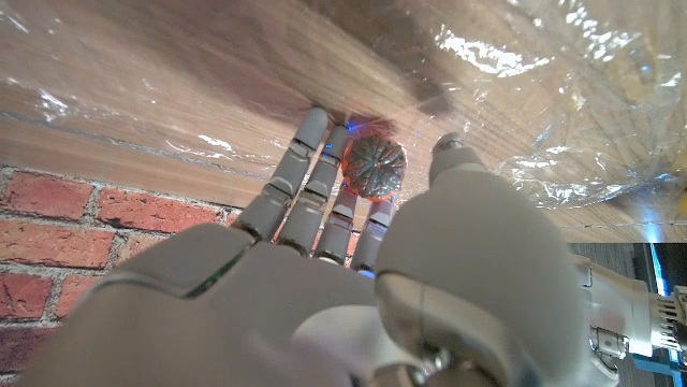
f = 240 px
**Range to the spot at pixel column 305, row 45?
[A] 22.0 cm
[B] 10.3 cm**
B

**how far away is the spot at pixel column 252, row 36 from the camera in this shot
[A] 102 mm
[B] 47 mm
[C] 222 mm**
A

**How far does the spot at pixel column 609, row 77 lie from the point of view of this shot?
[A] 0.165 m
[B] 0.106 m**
B

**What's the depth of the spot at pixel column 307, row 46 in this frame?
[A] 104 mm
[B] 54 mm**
A

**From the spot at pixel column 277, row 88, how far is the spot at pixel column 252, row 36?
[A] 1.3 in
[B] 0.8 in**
A

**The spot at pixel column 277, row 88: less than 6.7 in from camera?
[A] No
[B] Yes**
B

